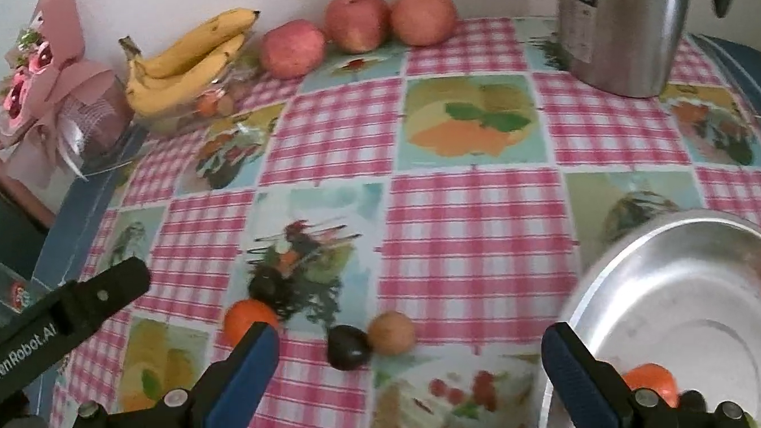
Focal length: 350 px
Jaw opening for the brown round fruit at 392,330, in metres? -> Approximately 0.025 m
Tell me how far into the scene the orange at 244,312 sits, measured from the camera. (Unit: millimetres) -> Approximately 190 mm
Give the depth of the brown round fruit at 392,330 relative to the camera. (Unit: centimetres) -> Approximately 17.6 cm
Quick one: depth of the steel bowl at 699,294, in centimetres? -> Approximately 15.8 cm
